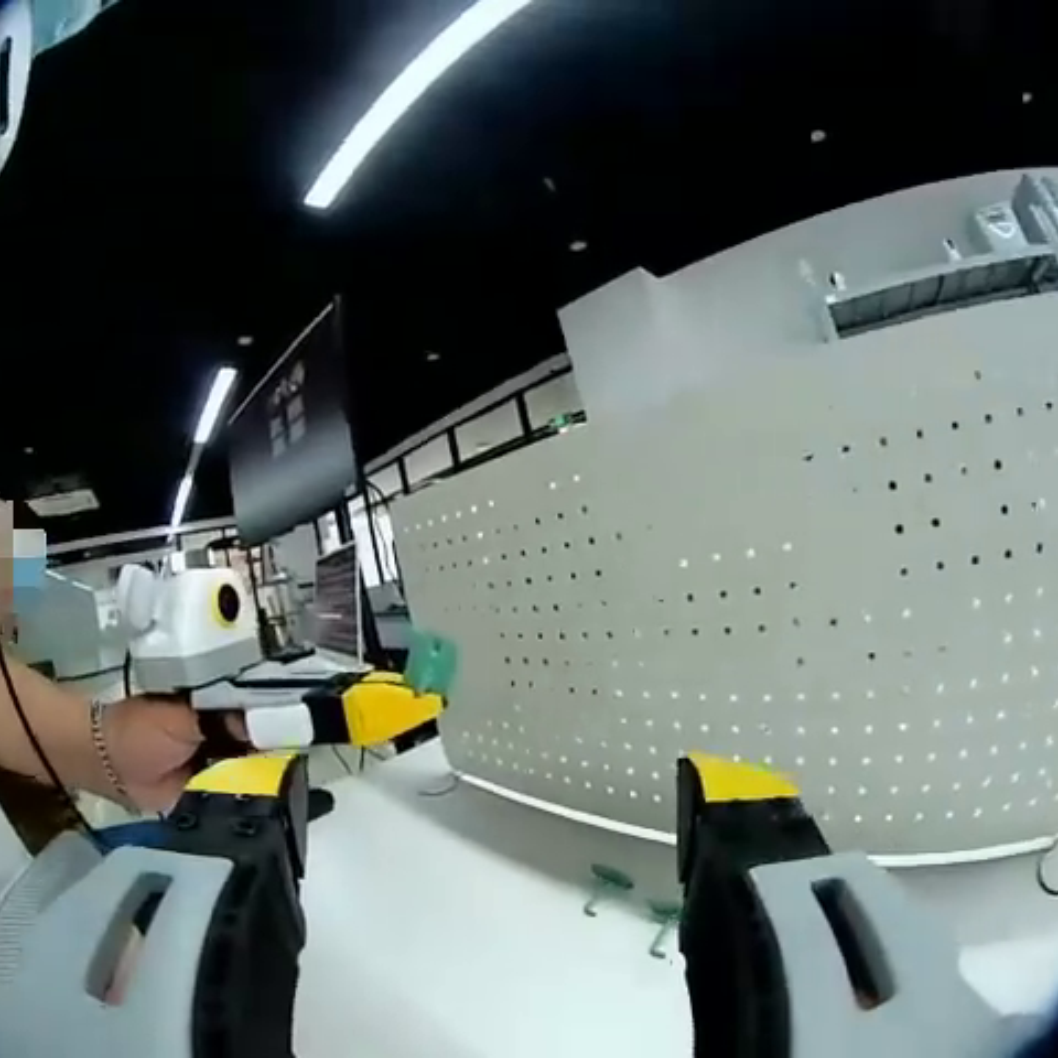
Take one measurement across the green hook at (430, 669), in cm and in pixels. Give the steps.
Actual size ≈ 2.8 cm
Opposite edges: (427, 690), (436, 636)
Apparent size = √((436 − 427)² + (690 − 636)²) = 55 px
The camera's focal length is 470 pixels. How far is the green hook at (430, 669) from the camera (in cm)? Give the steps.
Distance from the camera = focal length × actual size ÷ apparent size = 470 × 2.8 ÷ 55 = 23.9 cm
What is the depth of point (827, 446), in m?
0.221
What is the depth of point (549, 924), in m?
0.268
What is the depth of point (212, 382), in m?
2.849
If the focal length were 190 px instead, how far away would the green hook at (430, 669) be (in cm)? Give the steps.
Distance from the camera = focal length × actual size ÷ apparent size = 190 × 2.8 ÷ 55 = 9.7 cm
